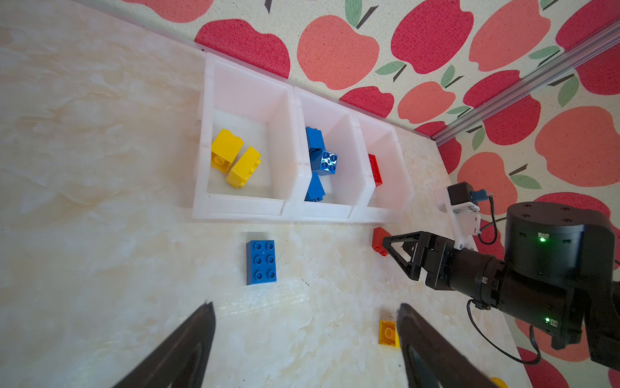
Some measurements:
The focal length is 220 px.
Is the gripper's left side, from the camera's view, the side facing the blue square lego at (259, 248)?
yes
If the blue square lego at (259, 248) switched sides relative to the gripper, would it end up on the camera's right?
yes
